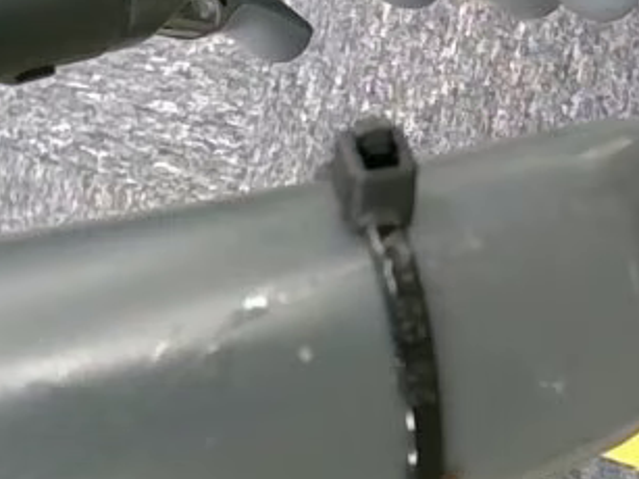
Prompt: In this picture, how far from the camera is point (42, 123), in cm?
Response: The camera is 97.8 centimetres from point (42, 123).

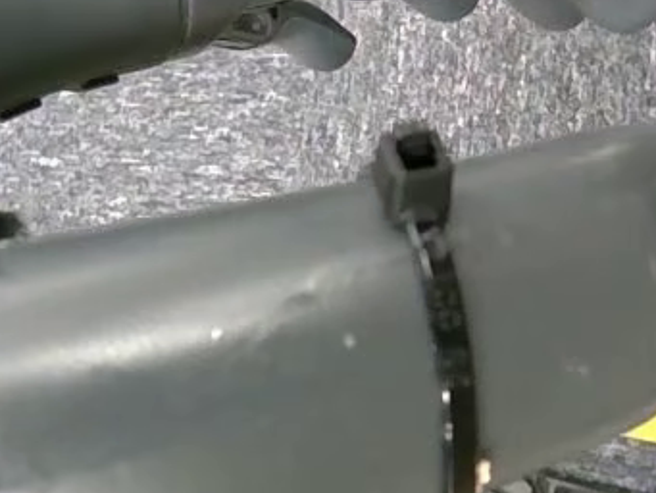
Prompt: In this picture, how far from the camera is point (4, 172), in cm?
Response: The camera is 110.5 centimetres from point (4, 172).

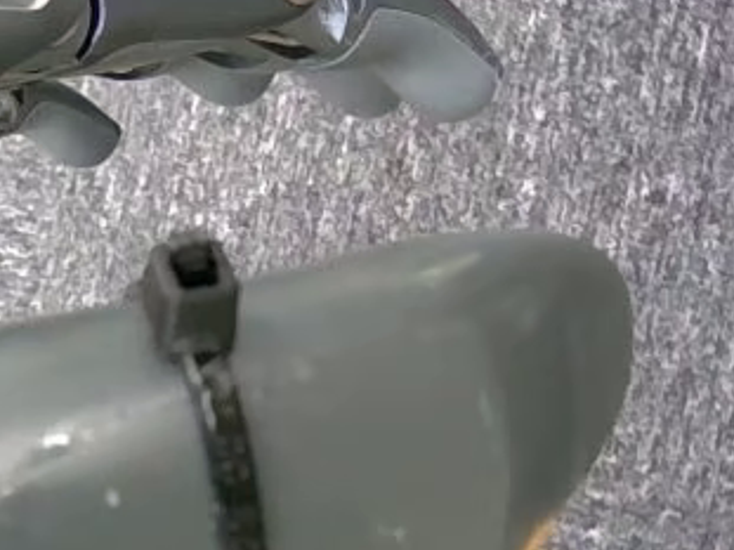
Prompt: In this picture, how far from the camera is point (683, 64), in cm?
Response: The camera is 65.0 centimetres from point (683, 64).

